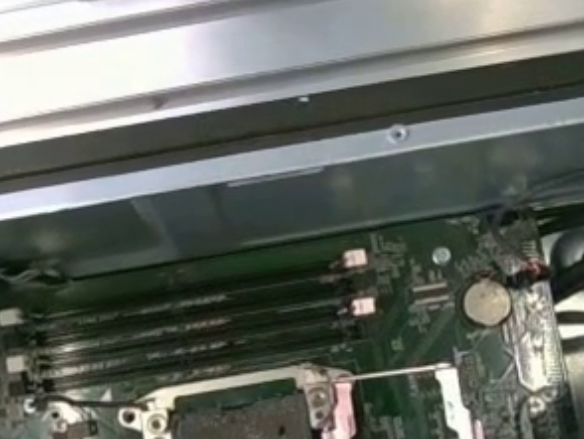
1. The spot at x=451, y=249 vs the spot at x=543, y=98: how much deeper into the scene is the first?
[A] 143 mm [B] 272 mm
A
2. Please estimate how far the spot at x=118, y=92 lies from the cpu cover @ x=348, y=438.
[A] 192 mm [B] 101 mm
A
3. Q: distance between the spot at x=157, y=328 and the spot at x=511, y=146?
[A] 257 mm [B] 119 mm [C] 379 mm [D] 175 mm
D
4. Guess how far the cpu cover @ x=348, y=438 is from the lens.
[A] 322 mm [B] 156 mm
A
5. depth from camera for the spot at x=118, y=92
[A] 379 mm [B] 809 mm
A
6. The spot at x=157, y=328 or the spot at x=26, y=217, which one's closer?
[A] the spot at x=157, y=328 [B] the spot at x=26, y=217
B
7. Estimate depth: the spot at x=511, y=146.
[A] 230 mm [B] 991 mm [C] 477 mm [D] 111 mm
A
8. At what distance from the camera does the spot at x=165, y=144 appear?
[A] 93 mm [B] 203 mm [C] 971 mm [D] 444 mm
B
